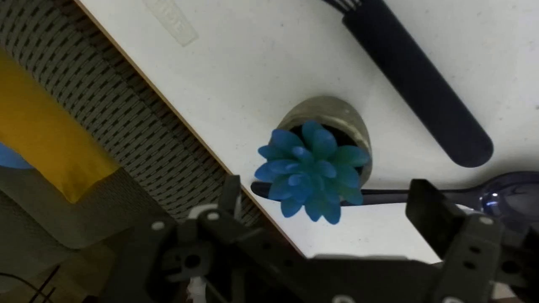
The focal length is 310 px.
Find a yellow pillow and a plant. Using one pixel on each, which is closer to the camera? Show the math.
Yellow pillow: at (46, 130), depth ≈ 45.8 cm
Plant: at (314, 168), depth ≈ 16.7 cm
Depths: 16.7 < 45.8
Answer: plant
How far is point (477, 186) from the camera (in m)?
0.214
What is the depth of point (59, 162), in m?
0.487
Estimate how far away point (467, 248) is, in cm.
9.2
